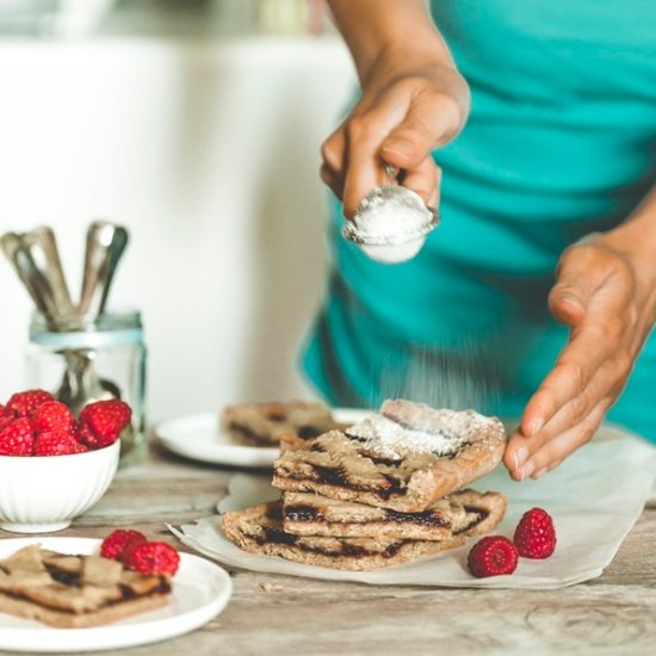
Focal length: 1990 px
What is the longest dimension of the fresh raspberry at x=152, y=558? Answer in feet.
0.1 feet
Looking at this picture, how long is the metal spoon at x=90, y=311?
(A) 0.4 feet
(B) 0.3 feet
A
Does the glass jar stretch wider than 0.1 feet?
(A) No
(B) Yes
B
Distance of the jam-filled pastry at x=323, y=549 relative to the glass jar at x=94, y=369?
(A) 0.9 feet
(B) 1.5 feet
A
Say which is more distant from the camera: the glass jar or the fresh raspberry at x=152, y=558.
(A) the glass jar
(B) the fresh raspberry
A
